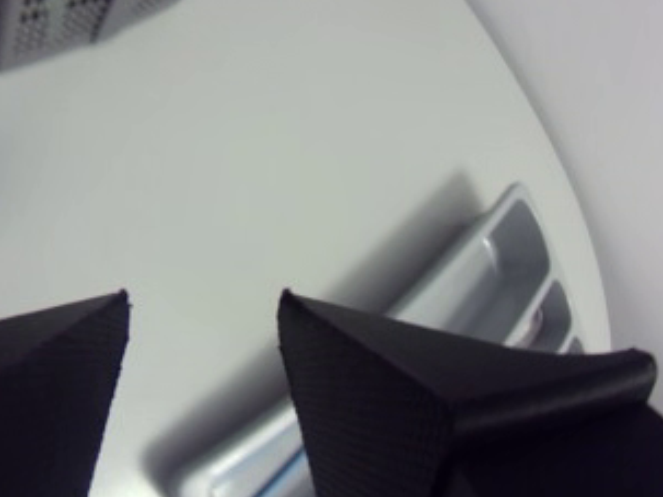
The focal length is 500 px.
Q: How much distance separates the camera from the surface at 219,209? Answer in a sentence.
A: Measured from the camera, the surface at 219,209 is 0.294 metres away.
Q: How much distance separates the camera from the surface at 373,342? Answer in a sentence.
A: Measured from the camera, the surface at 373,342 is 0.081 metres away.
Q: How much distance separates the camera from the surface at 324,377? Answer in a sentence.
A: Measured from the camera, the surface at 324,377 is 0.099 metres away.
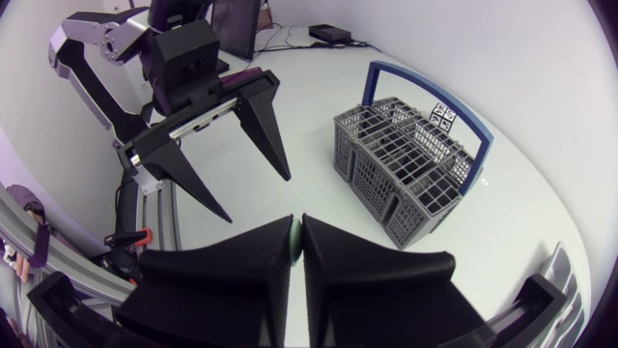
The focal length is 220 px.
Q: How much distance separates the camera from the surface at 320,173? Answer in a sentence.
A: Measured from the camera, the surface at 320,173 is 0.424 metres away.
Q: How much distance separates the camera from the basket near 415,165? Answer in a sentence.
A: Measured from the camera, the basket near 415,165 is 0.265 metres away.
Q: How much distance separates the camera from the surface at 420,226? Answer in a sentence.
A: Measured from the camera, the surface at 420,226 is 0.235 metres away.
